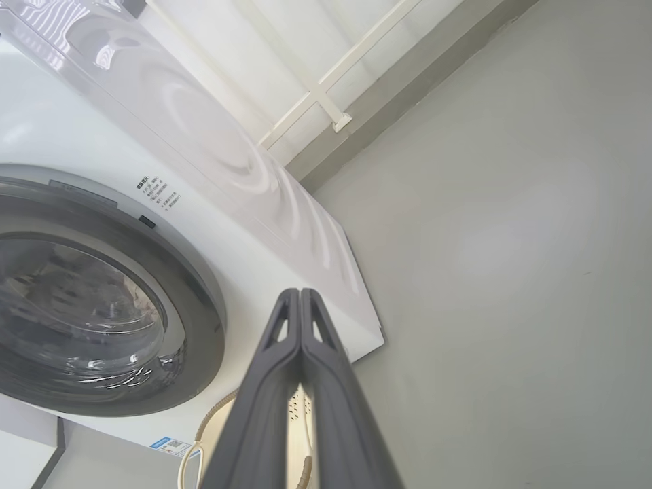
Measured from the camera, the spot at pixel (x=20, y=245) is 0.402m away.
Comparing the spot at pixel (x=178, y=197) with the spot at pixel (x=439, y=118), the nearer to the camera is the spot at pixel (x=178, y=197).
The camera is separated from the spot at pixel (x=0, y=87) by 0.307m.
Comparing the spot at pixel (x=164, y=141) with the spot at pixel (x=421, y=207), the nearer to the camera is the spot at pixel (x=164, y=141).
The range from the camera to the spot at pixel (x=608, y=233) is 0.521m.
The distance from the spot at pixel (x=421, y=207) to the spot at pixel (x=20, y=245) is 0.778m.
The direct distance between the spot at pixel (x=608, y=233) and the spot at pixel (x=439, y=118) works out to 0.629m.
